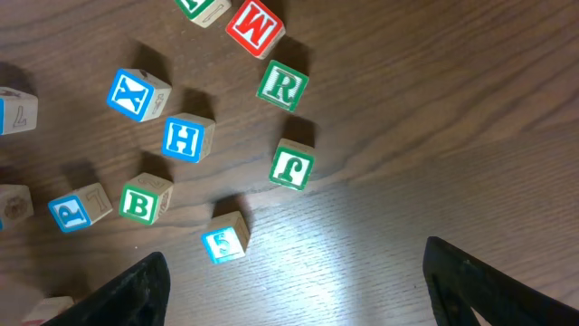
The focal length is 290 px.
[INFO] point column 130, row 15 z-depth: 23.2cm
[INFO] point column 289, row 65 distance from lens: 23.7cm
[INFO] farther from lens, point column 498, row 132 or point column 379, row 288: point column 379, row 288
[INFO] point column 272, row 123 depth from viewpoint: 25.0cm
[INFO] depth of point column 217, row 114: 25.0cm
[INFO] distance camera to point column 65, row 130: 26.0cm
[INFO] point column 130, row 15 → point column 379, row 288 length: 32.8cm
